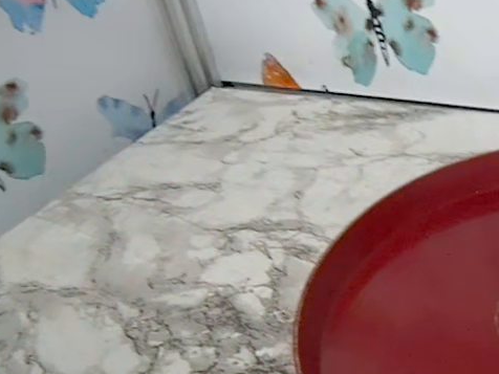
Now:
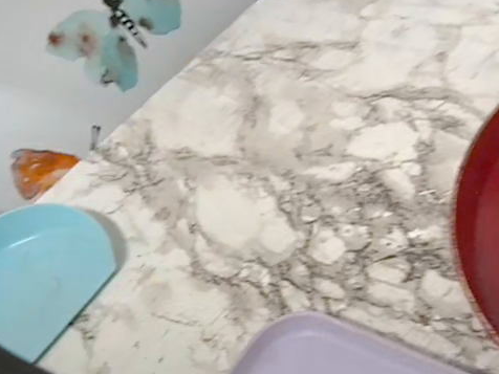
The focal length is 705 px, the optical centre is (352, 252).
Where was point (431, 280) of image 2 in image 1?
out of view
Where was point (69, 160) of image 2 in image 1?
out of view
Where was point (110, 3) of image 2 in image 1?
out of view
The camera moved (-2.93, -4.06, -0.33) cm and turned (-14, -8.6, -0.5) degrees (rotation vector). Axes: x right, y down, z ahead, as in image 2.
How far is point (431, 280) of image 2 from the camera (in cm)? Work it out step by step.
Match in image 1: out of view, so can't triangulate
Depth by eye ≈ 42.5 cm
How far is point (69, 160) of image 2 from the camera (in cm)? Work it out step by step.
Match in image 1: out of view, so can't triangulate
Depth by eye ≈ 70.2 cm
